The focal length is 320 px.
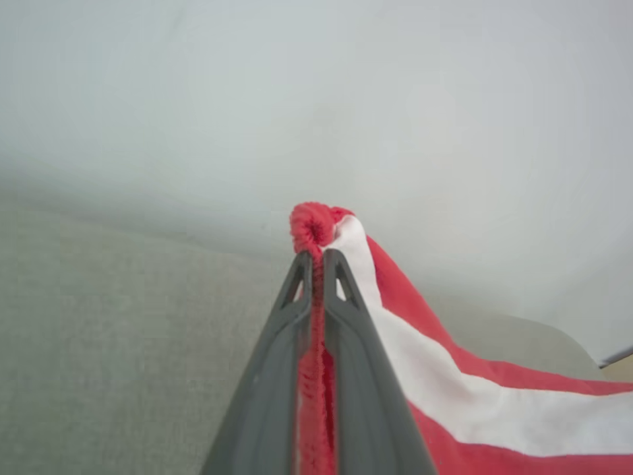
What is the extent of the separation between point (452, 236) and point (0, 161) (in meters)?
0.619

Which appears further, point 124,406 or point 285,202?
point 285,202

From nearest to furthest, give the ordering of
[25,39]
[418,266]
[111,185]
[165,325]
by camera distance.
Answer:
[165,325] < [25,39] < [111,185] < [418,266]

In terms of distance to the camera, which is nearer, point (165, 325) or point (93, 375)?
point (93, 375)

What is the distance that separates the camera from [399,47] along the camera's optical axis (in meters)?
0.332

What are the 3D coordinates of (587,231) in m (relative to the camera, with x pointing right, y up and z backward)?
(0.498, 0.011, -0.579)

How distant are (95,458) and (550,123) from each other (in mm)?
558

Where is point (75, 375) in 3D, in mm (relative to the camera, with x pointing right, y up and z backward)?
(-133, -76, -168)

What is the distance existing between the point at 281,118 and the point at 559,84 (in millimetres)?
334

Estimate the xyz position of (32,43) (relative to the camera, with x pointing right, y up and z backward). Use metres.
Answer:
(-0.257, 0.176, -0.281)

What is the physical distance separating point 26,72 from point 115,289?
0.249 metres

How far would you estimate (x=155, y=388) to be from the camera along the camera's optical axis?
7.25 inches

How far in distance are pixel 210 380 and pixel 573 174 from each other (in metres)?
0.570

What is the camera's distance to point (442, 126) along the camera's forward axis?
0.400 m

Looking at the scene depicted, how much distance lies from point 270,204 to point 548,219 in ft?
1.545

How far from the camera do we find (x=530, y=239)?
57.2cm

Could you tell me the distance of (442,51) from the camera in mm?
340

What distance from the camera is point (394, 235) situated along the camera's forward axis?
51.9 centimetres

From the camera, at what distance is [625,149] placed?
46.3 centimetres

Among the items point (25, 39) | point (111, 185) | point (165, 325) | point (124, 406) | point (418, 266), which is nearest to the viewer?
point (124, 406)

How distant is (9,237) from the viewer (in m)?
0.205

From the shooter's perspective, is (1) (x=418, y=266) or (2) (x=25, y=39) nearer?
(2) (x=25, y=39)

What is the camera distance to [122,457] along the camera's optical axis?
153 mm
